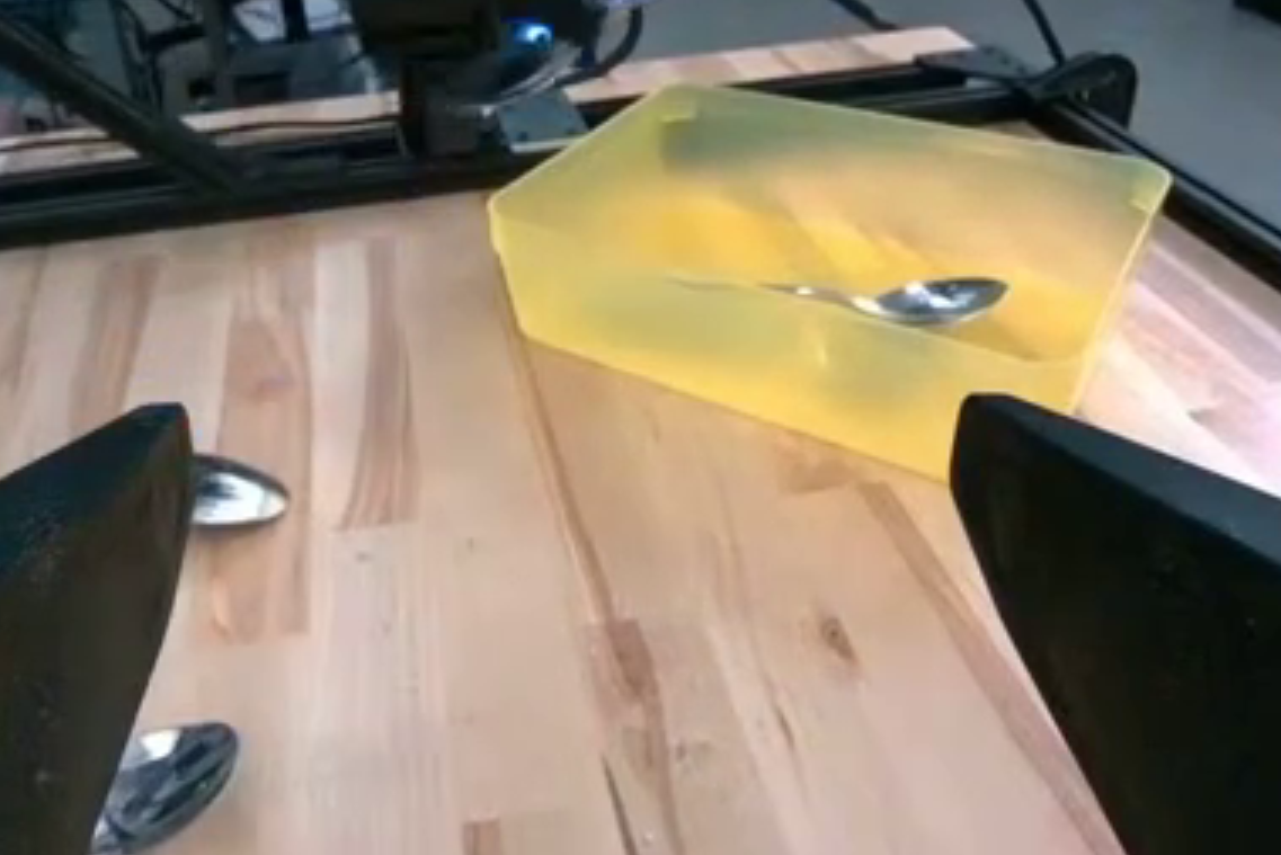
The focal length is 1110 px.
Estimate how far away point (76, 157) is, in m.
0.74
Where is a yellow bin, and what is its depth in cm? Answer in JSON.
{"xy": [728, 184], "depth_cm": 62.0}
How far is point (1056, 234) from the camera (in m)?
0.51
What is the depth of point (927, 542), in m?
0.39
